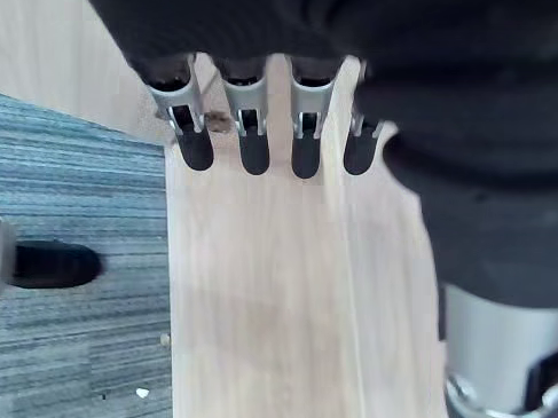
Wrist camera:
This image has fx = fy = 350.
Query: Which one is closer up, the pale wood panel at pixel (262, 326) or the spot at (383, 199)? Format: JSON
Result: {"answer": "spot at (383, 199)"}
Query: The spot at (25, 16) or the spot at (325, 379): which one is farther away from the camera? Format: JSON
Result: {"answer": "spot at (325, 379)"}
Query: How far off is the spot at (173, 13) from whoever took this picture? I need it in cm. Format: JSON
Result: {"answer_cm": 6.7}
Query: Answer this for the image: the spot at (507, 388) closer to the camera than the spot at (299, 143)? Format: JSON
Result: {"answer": true}
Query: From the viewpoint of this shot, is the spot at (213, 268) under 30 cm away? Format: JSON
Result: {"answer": false}
